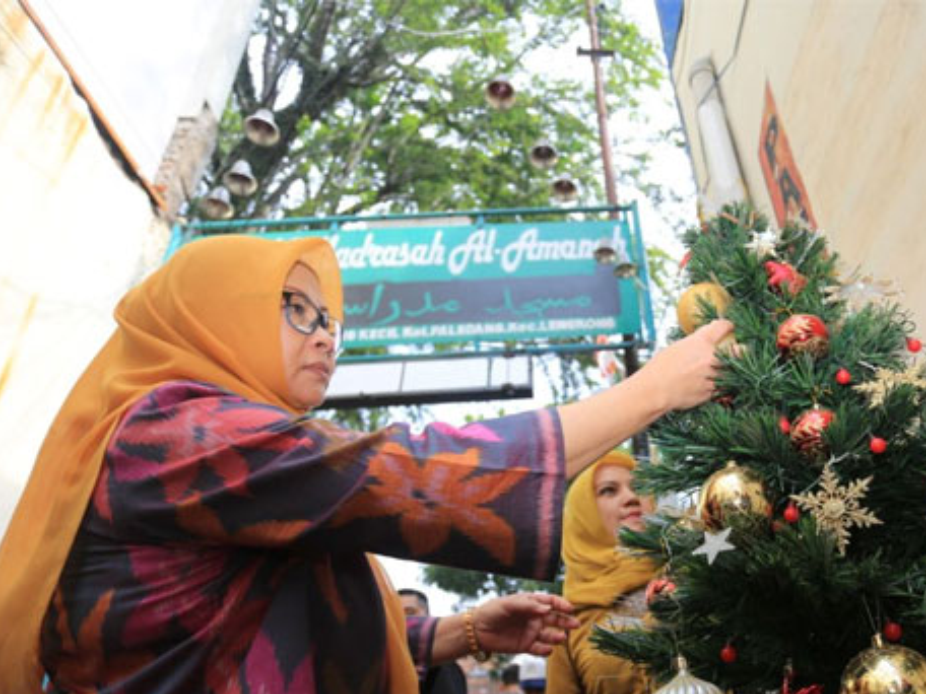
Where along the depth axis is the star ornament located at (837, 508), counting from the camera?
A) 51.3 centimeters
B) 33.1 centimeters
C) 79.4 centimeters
C) 79.4 centimeters
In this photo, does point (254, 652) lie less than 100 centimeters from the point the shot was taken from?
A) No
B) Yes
B) Yes
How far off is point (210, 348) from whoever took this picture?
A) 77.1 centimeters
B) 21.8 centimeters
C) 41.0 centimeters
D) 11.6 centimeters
A) 77.1 centimeters
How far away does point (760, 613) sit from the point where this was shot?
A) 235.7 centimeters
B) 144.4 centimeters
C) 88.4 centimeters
C) 88.4 centimeters
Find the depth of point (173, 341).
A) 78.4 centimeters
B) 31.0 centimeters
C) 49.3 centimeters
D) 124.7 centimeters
A) 78.4 centimeters
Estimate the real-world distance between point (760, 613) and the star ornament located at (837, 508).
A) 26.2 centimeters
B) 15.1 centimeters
B) 15.1 centimeters
